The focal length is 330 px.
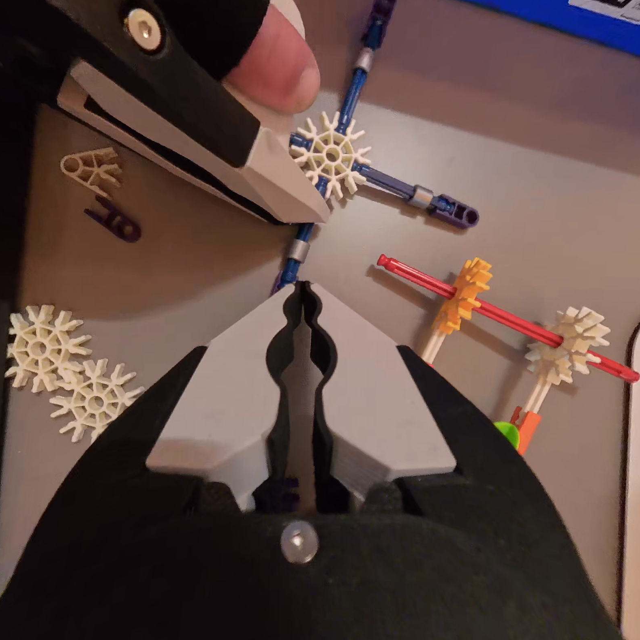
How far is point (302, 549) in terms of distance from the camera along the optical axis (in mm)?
54

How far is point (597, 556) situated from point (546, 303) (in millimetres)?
138

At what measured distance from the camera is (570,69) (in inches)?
7.13

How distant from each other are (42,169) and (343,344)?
6.23 inches

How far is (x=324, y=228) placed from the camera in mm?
161

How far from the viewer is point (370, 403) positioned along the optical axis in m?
0.08

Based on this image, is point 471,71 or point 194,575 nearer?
point 194,575

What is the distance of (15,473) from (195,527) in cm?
15.1

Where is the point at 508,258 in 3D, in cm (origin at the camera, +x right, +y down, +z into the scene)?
(9.7, -3.2, 17.7)

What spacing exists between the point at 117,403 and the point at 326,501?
0.11 metres

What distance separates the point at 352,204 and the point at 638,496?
0.22 m

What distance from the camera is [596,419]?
18.4cm

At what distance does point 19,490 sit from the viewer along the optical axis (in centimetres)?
13.9

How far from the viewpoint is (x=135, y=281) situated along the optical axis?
0.15 meters

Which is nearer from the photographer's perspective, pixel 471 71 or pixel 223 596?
pixel 223 596

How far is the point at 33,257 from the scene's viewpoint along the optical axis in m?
0.14

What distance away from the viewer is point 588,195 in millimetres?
183

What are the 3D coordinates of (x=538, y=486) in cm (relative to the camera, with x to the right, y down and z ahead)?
(4.1, 3.1, 6.4)

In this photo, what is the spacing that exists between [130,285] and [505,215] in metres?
0.19

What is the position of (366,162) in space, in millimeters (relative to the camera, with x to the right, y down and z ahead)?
(22, -77, 159)
